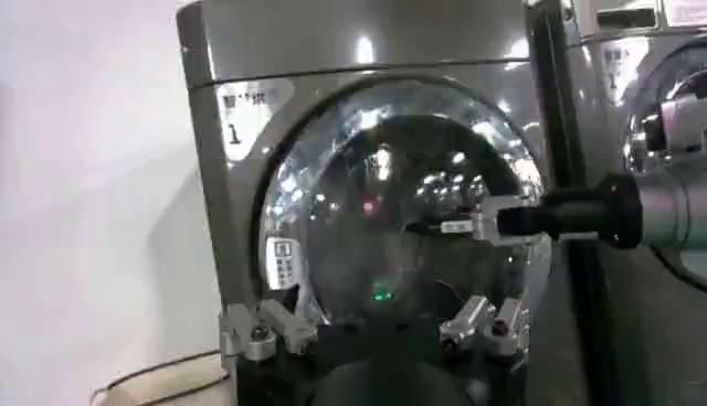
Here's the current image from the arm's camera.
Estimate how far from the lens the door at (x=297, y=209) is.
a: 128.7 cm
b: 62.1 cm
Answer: b
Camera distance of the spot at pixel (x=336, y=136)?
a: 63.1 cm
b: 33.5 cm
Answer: a
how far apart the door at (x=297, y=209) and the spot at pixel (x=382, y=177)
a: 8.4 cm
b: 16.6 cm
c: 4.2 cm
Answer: b
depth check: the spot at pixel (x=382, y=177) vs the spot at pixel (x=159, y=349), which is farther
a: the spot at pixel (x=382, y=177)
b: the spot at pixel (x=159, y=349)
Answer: b
